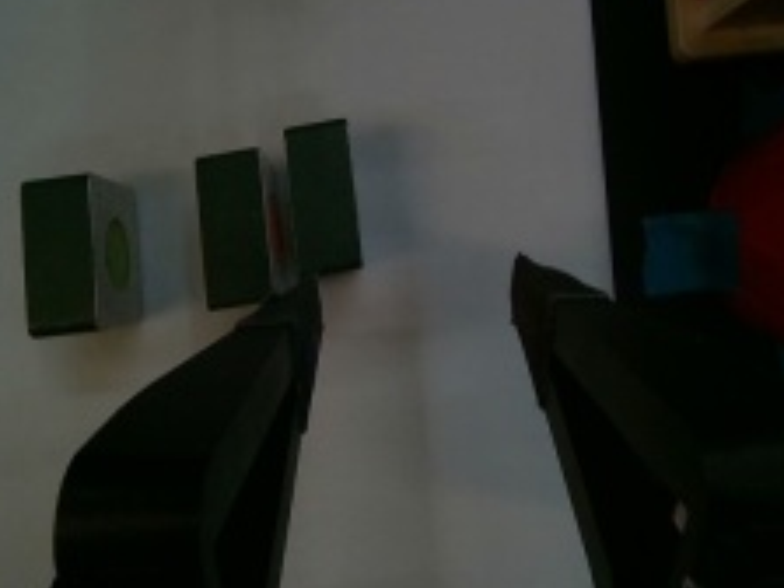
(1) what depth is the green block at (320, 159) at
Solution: About 18.1 cm.
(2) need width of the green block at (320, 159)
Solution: Probably around 2.1 cm.
